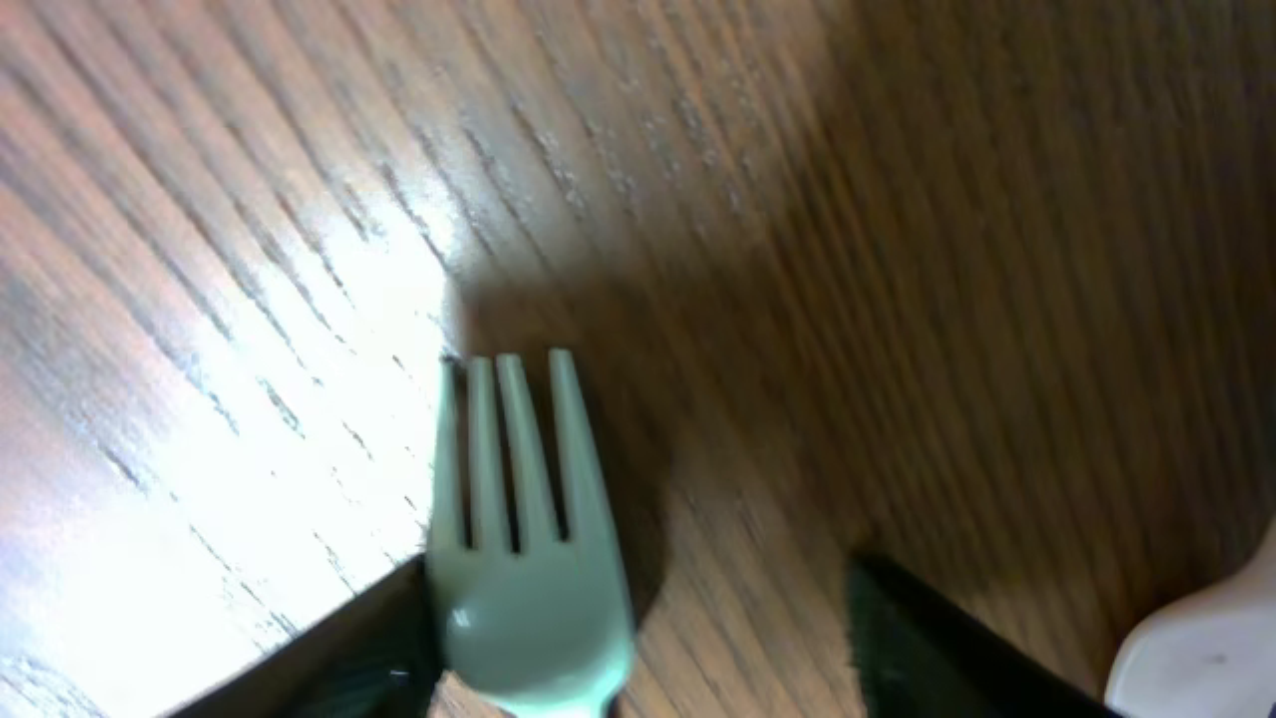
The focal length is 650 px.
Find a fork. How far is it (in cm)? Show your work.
Pixel: (533, 609)
Opposite edges: (427, 555), (612, 523)
Apparent span = √((612 − 427)² + (555 − 523)²) = 188 px
Real span ≈ 2.4 cm
Distance = focal length × real span ÷ apparent span = 650 × 2.4 ÷ 188 = 8.3 cm
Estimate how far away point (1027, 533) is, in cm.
9.3
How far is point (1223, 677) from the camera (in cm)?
10.0
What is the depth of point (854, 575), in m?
0.09
